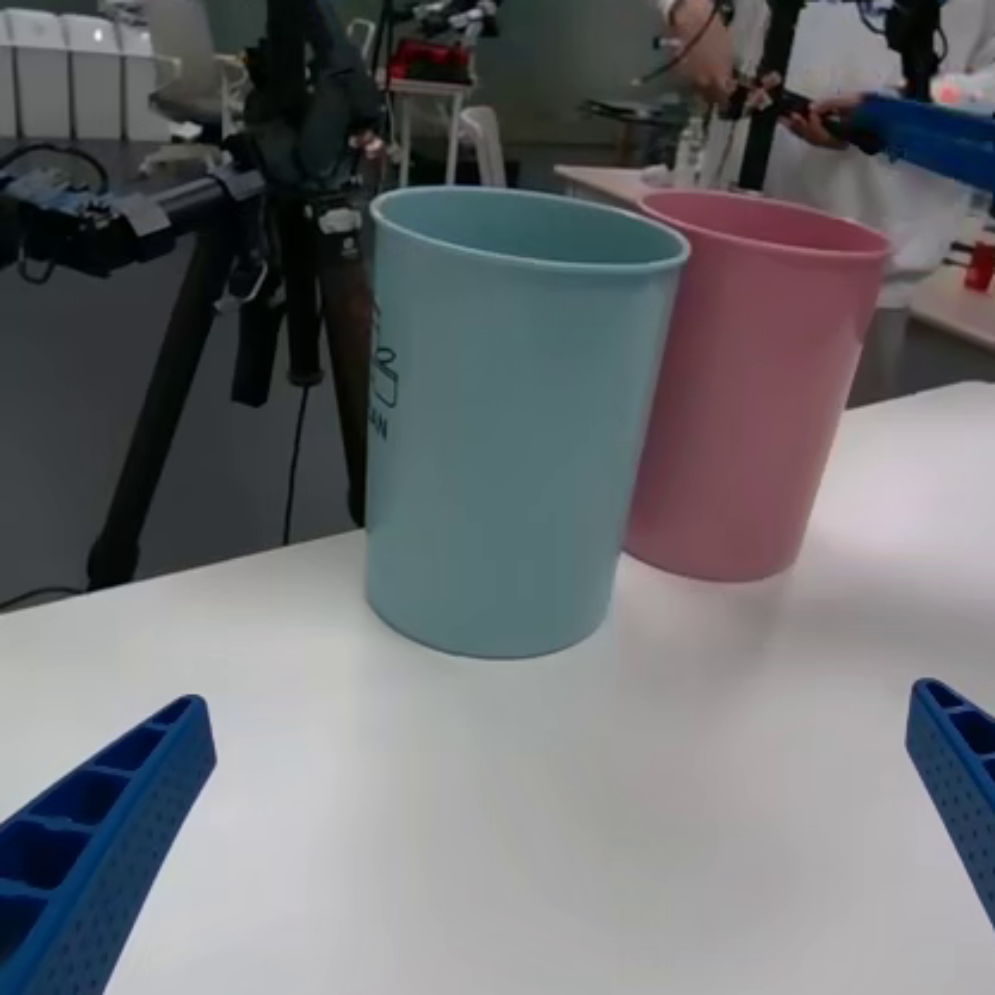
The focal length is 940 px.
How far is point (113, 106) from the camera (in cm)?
391.3
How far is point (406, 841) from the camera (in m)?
0.36
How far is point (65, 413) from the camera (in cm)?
219.8
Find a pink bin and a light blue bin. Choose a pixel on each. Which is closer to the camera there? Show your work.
Pink bin: at (764, 337), depth ≈ 49.9 cm
Light blue bin: at (511, 380), depth ≈ 39.7 cm
Depths: 39.7 < 49.9
Closer: light blue bin
